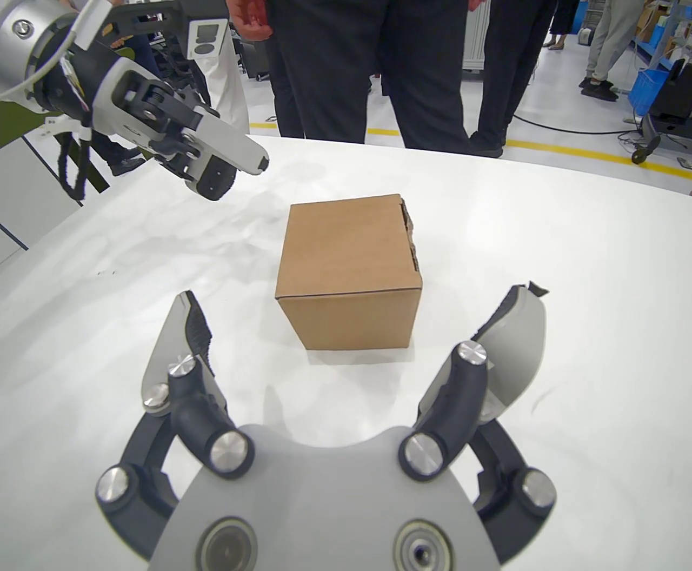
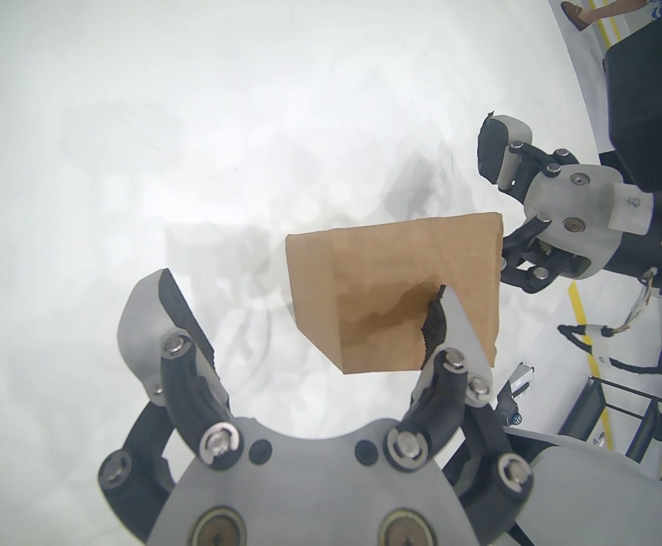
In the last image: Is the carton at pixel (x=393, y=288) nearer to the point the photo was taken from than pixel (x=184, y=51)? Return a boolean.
true

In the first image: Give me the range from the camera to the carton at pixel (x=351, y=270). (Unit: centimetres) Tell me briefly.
15.0cm or so.

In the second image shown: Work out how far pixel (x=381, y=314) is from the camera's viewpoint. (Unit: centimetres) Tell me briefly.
Depth: 12.4cm.

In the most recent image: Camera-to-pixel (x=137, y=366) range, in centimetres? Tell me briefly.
About 8.1cm from the camera.

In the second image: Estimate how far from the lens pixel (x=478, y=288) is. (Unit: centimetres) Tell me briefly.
Maybe 12.1cm.

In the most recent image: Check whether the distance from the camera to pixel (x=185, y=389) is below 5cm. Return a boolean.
false

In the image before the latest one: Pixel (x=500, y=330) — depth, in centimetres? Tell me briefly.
Pixel (x=500, y=330) sits about 7.6cm away.

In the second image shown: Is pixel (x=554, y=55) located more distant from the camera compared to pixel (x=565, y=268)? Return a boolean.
true

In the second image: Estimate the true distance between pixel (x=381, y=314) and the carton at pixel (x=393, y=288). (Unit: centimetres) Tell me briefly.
Straight line: 1.5cm.

